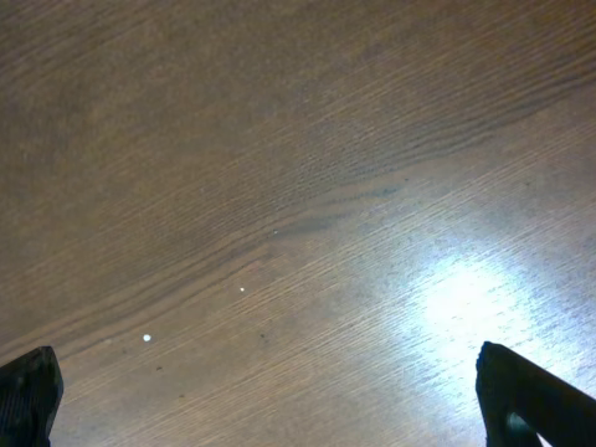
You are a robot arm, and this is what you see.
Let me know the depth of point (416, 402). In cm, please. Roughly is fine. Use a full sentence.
The distance from the camera to point (416, 402) is 31 centimeters.
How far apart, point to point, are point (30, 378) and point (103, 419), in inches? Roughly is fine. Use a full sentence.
The segment joining point (30, 378) and point (103, 419) has a length of 9 inches.
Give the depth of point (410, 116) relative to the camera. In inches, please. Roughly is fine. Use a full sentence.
Point (410, 116) sits 11 inches from the camera.
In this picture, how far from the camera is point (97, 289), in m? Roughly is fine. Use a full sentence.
Relative to the camera, point (97, 289) sits at a depth of 0.26 meters.
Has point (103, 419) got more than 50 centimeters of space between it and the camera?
no
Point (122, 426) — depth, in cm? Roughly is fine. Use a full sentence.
Seen from the camera, point (122, 426) lies at a depth of 28 centimeters.
